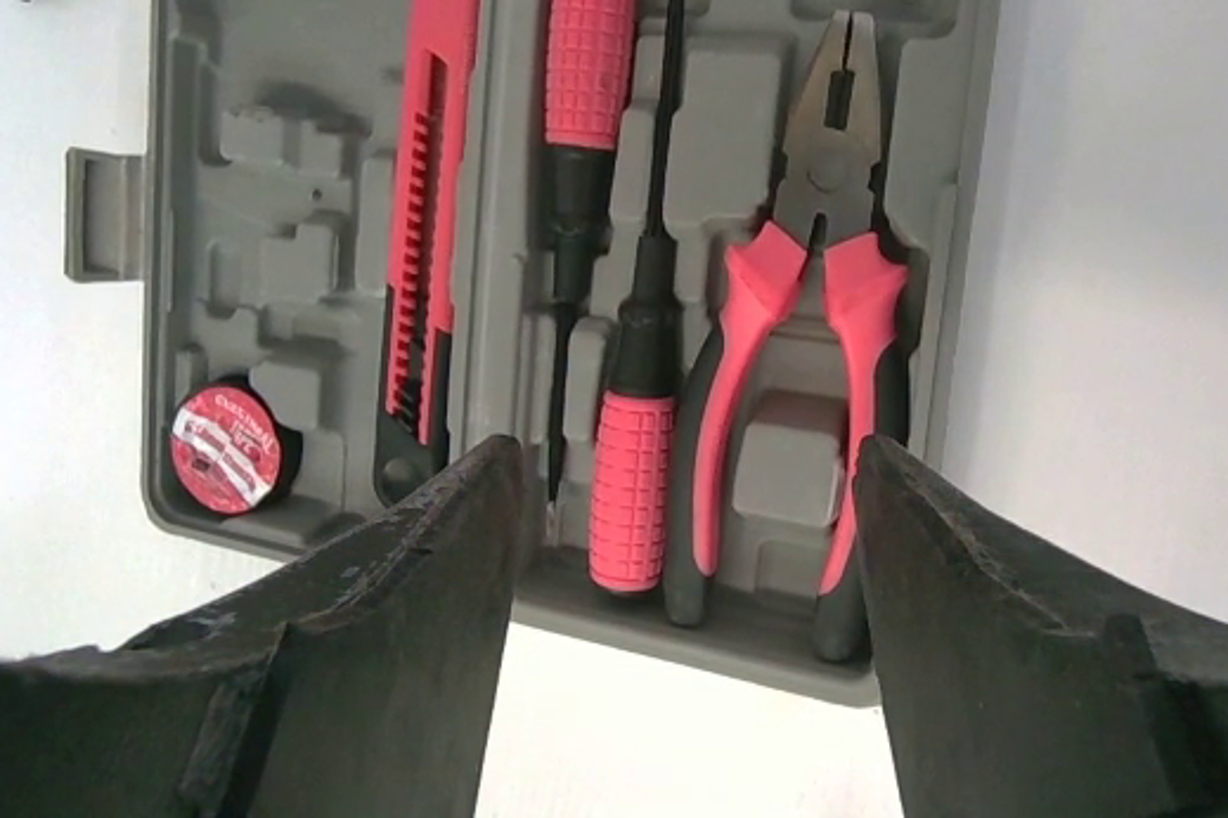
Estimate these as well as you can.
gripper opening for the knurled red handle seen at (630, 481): 0.8 inches
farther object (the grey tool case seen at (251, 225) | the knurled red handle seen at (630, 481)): The grey tool case
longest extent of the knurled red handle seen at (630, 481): 2.1 inches
